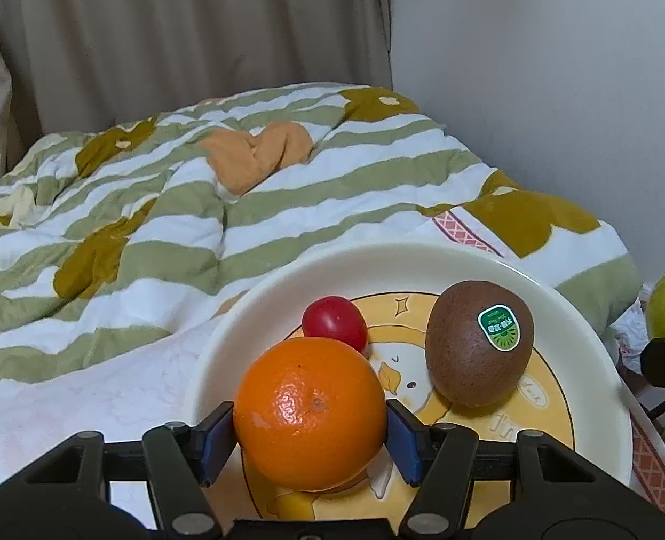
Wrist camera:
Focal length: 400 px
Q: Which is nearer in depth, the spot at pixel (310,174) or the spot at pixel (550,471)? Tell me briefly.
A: The spot at pixel (550,471) is nearer the lens.
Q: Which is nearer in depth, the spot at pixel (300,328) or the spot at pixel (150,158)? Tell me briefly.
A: The spot at pixel (300,328) is nearer the lens.
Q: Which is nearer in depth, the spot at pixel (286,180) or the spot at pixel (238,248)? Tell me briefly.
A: The spot at pixel (238,248) is nearer the lens.
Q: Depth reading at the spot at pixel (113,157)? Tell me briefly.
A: The depth is 81.9 cm.
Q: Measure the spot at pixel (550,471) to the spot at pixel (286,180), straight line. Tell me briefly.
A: Around 65.9 cm, point to point.
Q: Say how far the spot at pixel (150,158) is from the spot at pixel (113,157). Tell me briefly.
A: It's about 13.1 cm.
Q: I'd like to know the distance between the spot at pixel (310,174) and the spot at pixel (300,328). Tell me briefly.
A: About 53.1 cm apart.
